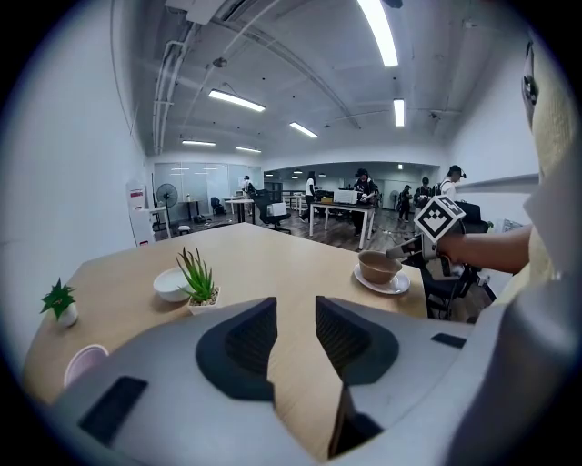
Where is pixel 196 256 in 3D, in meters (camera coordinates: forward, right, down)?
(0.435, -0.355, 0.090)

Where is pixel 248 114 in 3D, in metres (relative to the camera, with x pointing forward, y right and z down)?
(3.526, -1.478, -3.821)

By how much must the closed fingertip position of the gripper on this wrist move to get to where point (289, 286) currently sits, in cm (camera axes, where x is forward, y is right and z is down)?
(20.3, -1.9, 7.7)

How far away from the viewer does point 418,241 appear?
23.2 centimetres

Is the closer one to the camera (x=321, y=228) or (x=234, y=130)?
(x=321, y=228)

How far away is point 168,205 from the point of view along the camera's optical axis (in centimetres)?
341.5

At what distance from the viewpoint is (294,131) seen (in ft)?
15.724

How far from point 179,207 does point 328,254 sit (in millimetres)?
5732

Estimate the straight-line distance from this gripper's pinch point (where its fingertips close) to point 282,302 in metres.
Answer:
0.180

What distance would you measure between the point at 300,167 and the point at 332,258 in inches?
222.55

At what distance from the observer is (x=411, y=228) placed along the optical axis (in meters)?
3.583

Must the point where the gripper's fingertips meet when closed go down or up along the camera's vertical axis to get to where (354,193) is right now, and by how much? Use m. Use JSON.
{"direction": "up", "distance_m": 0.793}

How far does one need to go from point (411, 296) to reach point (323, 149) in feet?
18.007

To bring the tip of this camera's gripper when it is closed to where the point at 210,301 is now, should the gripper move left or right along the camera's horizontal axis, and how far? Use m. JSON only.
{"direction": "left", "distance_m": 0.147}

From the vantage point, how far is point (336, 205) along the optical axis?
2500 millimetres

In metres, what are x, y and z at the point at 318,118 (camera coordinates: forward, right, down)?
(3.802, 0.823, -3.795)

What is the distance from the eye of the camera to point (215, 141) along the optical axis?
4.510 meters

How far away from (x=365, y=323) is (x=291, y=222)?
4178mm

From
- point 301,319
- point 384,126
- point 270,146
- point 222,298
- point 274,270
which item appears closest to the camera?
point 301,319

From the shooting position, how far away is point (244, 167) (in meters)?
5.612

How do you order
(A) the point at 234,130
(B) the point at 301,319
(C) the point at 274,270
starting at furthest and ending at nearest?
1. (A) the point at 234,130
2. (C) the point at 274,270
3. (B) the point at 301,319

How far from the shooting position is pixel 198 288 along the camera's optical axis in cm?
18.7

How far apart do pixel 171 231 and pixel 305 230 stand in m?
3.628

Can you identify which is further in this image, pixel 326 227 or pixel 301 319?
pixel 326 227

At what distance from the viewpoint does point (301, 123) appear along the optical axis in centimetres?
411.9

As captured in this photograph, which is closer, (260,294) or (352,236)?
(260,294)

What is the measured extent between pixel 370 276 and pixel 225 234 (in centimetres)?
67.3
